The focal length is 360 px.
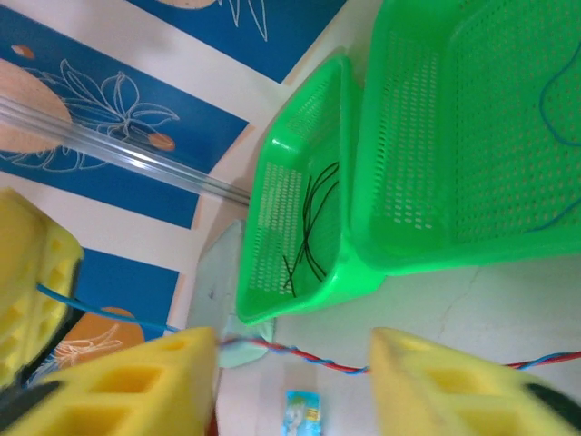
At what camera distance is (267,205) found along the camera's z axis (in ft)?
2.066

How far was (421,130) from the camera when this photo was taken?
395 millimetres

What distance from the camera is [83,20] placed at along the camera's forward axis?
1.777 ft

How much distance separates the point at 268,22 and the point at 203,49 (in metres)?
0.121

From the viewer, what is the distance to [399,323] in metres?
0.381

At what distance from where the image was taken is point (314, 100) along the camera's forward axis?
589 millimetres

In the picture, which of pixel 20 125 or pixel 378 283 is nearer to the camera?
pixel 378 283

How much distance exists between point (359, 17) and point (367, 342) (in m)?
0.425

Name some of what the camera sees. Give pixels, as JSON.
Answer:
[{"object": "twisted red-and-blue strand", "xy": [319, 360]}]

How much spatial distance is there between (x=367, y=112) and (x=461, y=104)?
0.110m

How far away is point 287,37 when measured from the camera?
0.526 m

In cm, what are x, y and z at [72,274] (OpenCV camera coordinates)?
(-7.4, 1.9, 12.0)

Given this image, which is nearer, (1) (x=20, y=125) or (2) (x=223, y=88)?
(2) (x=223, y=88)

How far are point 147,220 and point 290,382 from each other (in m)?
0.512

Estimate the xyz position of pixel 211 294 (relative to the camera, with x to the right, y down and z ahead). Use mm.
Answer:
(-152, 152, 706)

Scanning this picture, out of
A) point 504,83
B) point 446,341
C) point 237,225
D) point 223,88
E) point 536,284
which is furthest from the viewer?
point 237,225

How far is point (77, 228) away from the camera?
75.1 centimetres

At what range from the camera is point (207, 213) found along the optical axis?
0.914 metres
